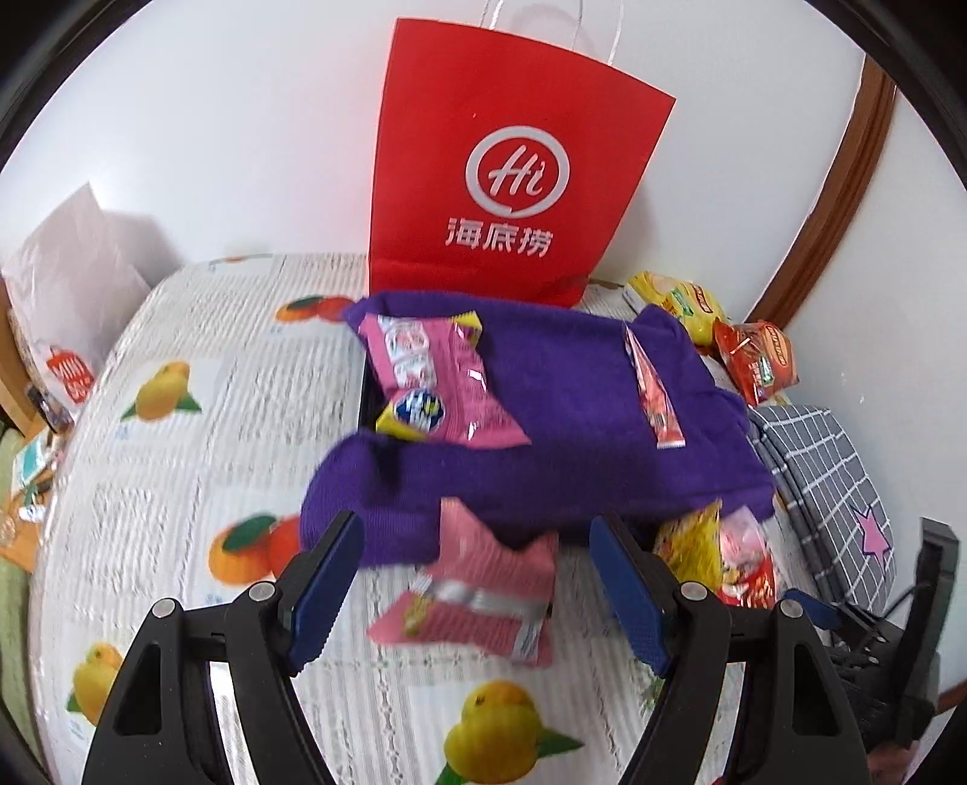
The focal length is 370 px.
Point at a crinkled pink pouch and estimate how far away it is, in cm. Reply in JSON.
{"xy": [428, 366], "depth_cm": 22.3}
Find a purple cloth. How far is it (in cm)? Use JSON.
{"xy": [559, 369], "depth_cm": 32.9}
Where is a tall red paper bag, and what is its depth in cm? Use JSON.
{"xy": [515, 148], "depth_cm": 22.8}
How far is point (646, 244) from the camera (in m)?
0.449
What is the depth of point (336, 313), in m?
0.327
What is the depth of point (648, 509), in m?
0.216
